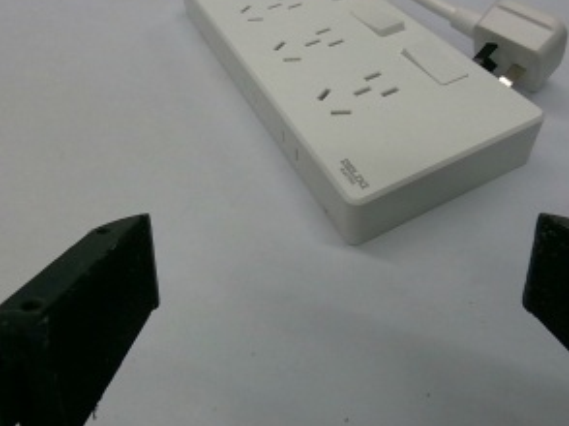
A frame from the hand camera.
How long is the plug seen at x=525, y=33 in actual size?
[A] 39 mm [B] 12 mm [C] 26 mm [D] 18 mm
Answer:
A
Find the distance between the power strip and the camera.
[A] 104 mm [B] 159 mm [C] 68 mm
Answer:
B
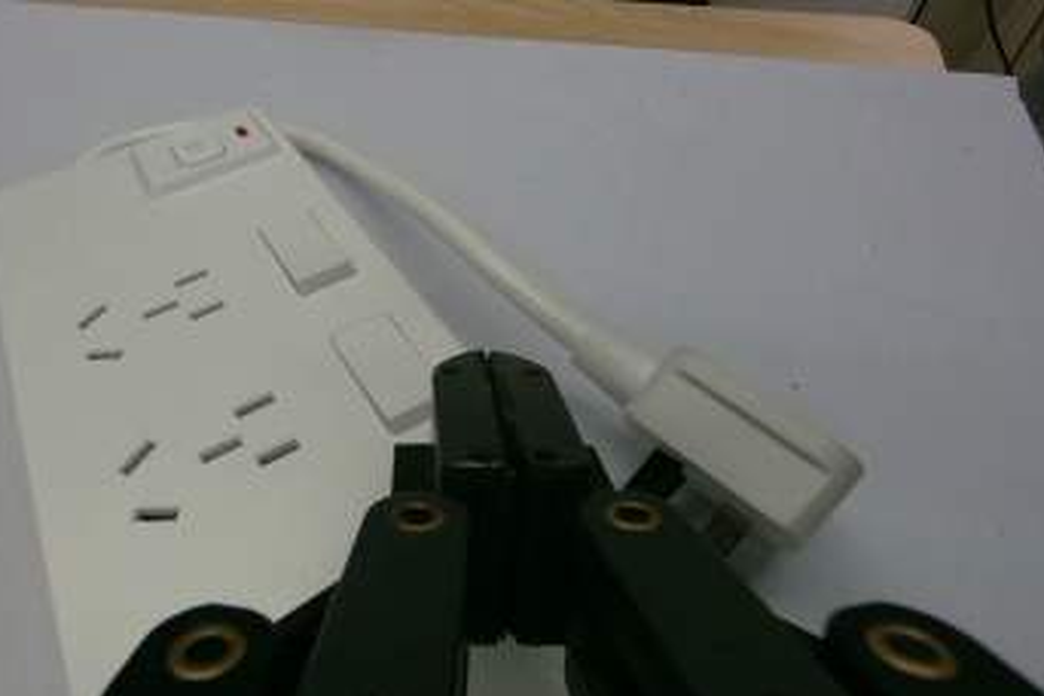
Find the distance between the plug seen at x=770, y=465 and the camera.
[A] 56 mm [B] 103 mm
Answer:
B
